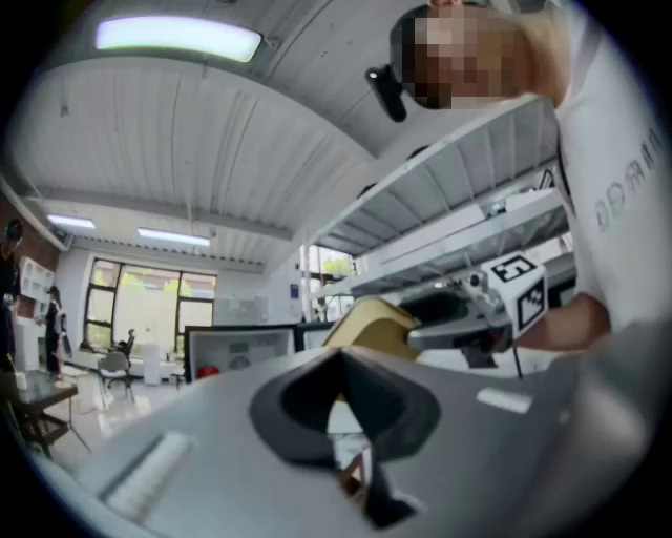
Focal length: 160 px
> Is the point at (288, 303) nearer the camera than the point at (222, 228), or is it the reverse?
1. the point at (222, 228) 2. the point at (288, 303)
1.
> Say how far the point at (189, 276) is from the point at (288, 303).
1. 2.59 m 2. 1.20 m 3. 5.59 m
1.
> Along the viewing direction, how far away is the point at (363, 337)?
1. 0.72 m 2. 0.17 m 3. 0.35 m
2.
